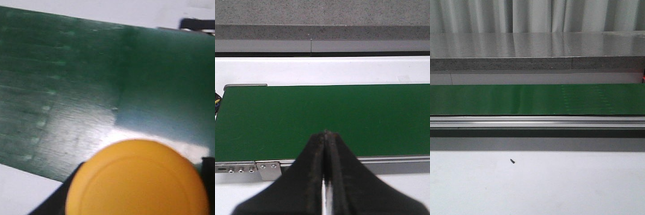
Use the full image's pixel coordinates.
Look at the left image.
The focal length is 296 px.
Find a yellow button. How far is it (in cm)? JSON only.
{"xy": [137, 199], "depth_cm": 8.0}
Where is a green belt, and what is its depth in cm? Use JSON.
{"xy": [135, 97], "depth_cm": 25.2}
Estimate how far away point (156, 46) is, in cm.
25.8
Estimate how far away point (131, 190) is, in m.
0.081
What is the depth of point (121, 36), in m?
0.268
